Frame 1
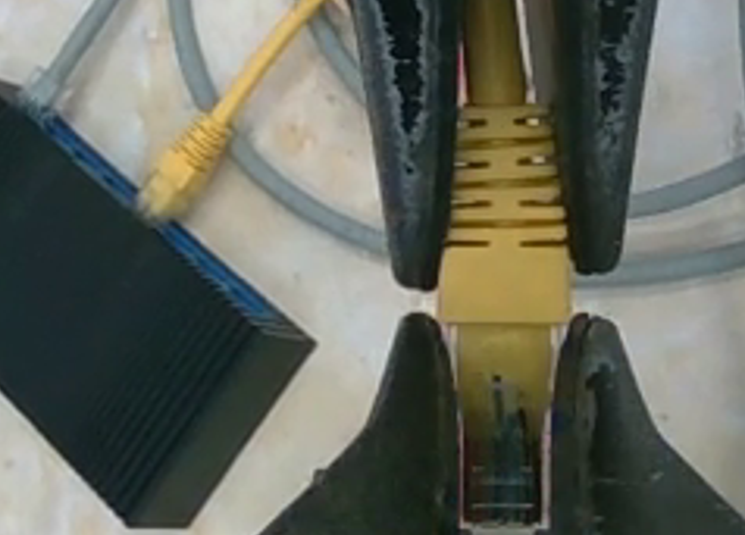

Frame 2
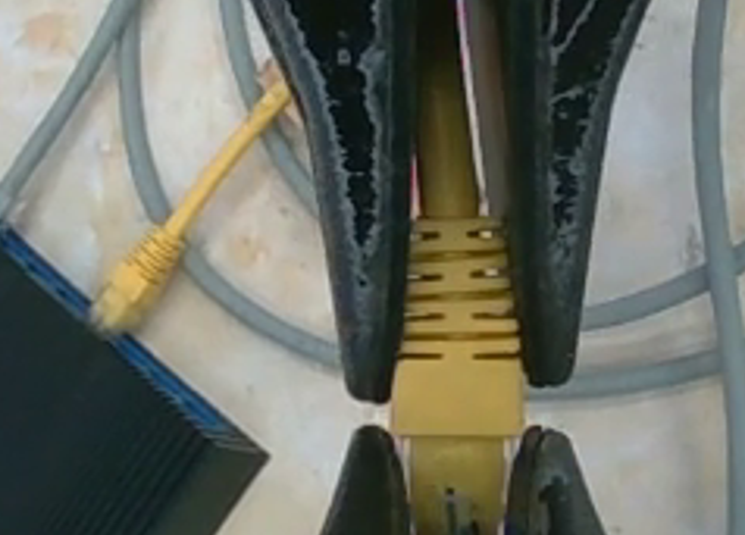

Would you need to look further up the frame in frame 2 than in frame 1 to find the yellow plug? No.
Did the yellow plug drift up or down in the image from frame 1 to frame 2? Down.
